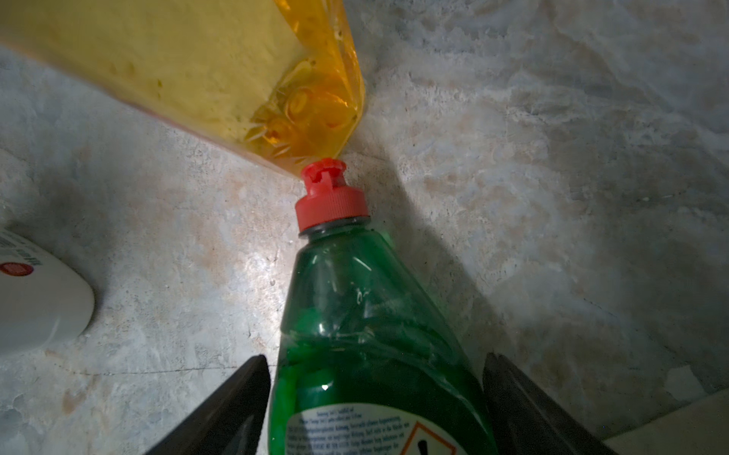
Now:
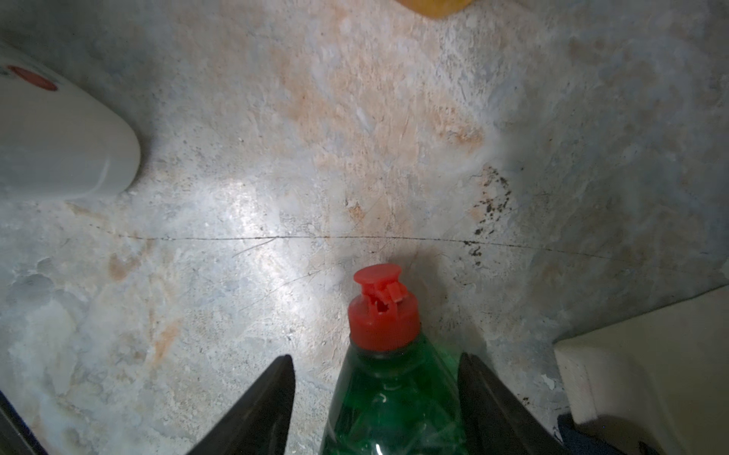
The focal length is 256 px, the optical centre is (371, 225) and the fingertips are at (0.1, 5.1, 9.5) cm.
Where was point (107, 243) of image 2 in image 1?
[64, 379]
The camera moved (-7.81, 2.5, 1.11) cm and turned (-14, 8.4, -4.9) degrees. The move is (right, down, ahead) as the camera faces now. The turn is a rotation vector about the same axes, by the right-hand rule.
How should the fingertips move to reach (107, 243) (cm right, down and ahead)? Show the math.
In image 1: (64, 379)
Lens distortion: small
With the camera's turn undone = (64, 379) rotated by (14, -8.4, 4.9) degrees = (-14, 296)
Parallax in x = -14 - 107 = -121 px
Pixels from centre = -14 - 371 = -385 px
Depth = (focal length * move right - pixels from centre * move ahead) / parallax = (256 * (-7.81) - (-385) * 1.11) / (-121) = (-1999.36 - (-427.35)) / (-121) = -1572.01 / (-121) = 13.0 cm
Right of the camera = (x - centre x) * depth / focal length = (107 - 371) * 13.0 / 256 = -13.4 cm
Down from the camera = (y - centre y) * depth / focal length = (243 - 225) * 13.0 / 256 = 0.9 cm
From the fingertips = (right, down, depth) - fingertips = (-13.4, 0.9, 13.0) - (0.1, 5.1, 9.5) = (-13.5, -4.2, 3.5) cm
Between the fingers? no
